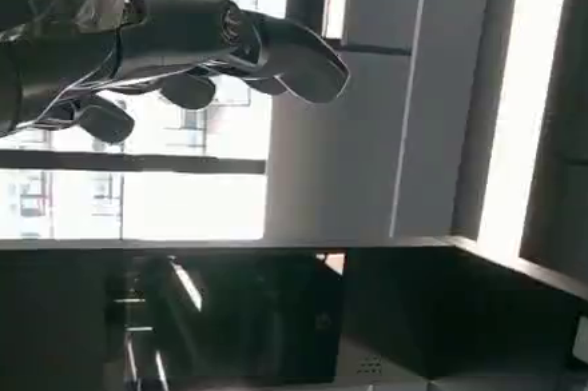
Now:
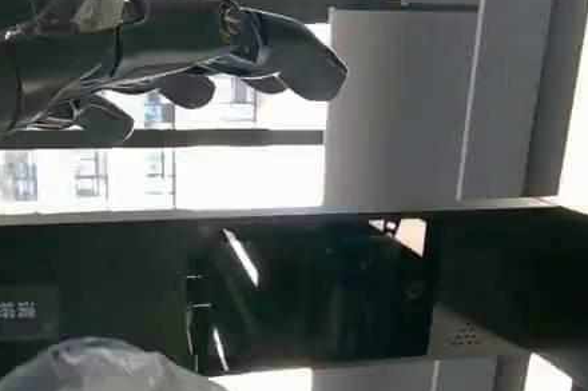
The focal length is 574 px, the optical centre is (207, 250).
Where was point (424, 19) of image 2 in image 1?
[361, 60]
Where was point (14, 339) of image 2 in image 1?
out of view
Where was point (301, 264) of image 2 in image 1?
[216, 295]
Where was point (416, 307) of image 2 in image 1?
[326, 337]
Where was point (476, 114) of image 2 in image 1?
[409, 152]
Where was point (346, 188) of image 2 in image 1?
[287, 218]
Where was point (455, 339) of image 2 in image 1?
[360, 367]
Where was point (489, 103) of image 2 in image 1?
[422, 143]
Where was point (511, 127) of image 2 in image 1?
[441, 166]
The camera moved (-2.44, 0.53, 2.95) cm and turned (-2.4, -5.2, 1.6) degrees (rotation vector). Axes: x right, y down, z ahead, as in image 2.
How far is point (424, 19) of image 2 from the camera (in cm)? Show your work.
Match in image 1: (361, 60)
Lens distortion: small
Corrected for the turn = (361, 60) rotated by (2.4, 5.2, -1.6) degrees = (415, 22)
Shift in x = 415 − 424 = -9 px, too small to triangulate
Depth by eye ≈ 225.6 cm
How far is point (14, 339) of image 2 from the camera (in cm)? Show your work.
Match in image 1: out of view, so can't triangulate
Depth by eye ≈ 47.4 cm
